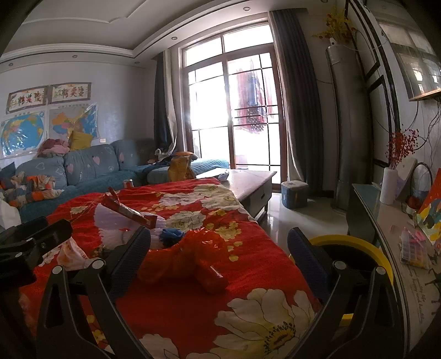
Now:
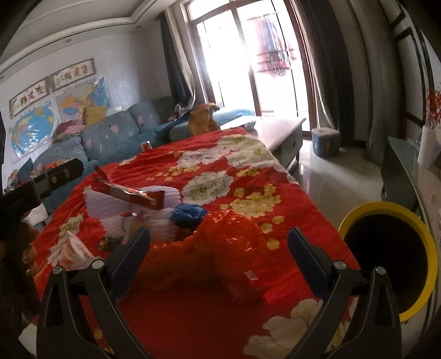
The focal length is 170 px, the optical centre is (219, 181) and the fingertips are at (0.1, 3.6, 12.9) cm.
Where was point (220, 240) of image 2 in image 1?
[198, 243]
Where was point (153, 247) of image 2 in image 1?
[149, 251]
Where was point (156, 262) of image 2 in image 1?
[150, 262]
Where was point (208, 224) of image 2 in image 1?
[190, 234]
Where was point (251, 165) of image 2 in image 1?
[221, 207]
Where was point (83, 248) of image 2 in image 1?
[81, 251]
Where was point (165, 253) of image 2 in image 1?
[157, 256]
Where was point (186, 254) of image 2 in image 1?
[173, 255]
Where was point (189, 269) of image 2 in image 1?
[175, 266]
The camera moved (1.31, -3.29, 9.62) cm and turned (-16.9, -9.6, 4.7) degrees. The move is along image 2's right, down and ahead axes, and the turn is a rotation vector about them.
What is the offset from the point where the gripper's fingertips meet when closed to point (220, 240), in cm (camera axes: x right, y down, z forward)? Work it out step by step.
Same point in image 1: (198, 243)
Lens distortion: small
Without the rotation = (198, 243) rotated by (16.9, 9.6, -4.7) degrees = (230, 190)
Disparity in y = 190 - 240 = -50 px
Pixels from centre = 190 - 181 = 9 px
Depth = (focal length × move down - pixels from centre × move ahead) / disparity = (170 × (-3.29) - 9 × 9.62) / (-50) = (-559.3 - 86.58) / (-50) = -645.88 / (-50) = 12.9 cm
Right of the camera ≈ 0.1 cm
Down from the camera ≈ 4.7 cm
From the fingertips = (right, down, depth) - fingertips = (0.1, 4.7, 12.9) - (0.1, 3.6, 12.9) = (0.0, 1.1, 0.0) cm
Between the fingers? yes
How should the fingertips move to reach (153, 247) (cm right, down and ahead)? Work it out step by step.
Same point in image 1: (149, 251)
Lens distortion: too large to triangulate
Depth ≈ 16.7 cm
Right of the camera ≈ -7.2 cm
Down from the camera ≈ 7.3 cm
From the fingertips = (right, down, depth) - fingertips = (-7.2, 7.3, 16.7) - (0.1, 3.6, 12.9) = (-7.3, 3.7, 3.8) cm
Between the fingers? no
